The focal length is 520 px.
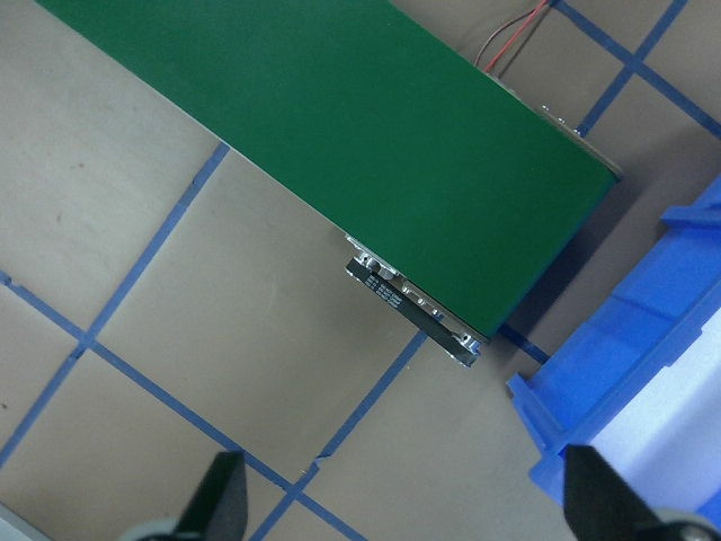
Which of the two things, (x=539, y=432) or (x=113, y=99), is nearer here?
(x=539, y=432)

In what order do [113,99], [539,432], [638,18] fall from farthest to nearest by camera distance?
[113,99] > [638,18] > [539,432]

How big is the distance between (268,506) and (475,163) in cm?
36.3

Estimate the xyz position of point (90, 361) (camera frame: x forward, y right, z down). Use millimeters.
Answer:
(480, -255, 87)

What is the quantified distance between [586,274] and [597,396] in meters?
0.133

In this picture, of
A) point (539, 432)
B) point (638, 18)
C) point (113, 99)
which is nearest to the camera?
point (539, 432)

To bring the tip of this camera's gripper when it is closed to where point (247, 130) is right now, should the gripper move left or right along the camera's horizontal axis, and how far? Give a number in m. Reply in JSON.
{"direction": "left", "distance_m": 0.097}

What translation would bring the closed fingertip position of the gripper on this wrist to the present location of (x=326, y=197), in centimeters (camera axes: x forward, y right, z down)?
(21.9, -4.1, -11.0)

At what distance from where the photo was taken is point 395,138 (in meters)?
0.371

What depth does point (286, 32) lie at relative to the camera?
366 mm

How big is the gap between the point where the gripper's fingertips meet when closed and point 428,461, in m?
0.340

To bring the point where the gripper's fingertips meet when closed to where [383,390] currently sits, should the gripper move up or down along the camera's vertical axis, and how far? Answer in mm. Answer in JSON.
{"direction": "down", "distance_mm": 52}

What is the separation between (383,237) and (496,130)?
10.9 centimetres

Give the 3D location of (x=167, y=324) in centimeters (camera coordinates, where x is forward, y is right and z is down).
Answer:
(47.2, -18.1, 5.2)

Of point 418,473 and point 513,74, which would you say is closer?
point 513,74

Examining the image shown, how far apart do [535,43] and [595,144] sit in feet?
0.319

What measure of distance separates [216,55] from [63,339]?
11.74 inches

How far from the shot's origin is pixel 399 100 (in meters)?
0.367

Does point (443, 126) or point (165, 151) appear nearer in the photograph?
point (443, 126)

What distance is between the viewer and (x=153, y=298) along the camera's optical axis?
1.541 ft

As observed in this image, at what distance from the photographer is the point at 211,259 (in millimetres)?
463

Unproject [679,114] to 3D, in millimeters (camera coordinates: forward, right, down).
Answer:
(428, 258, -126)

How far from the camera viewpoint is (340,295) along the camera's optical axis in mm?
462

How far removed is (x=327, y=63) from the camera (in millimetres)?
367

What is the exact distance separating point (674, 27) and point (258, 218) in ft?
1.242

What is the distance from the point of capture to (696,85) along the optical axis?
42.5 cm

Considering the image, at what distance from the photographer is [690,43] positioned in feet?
1.383
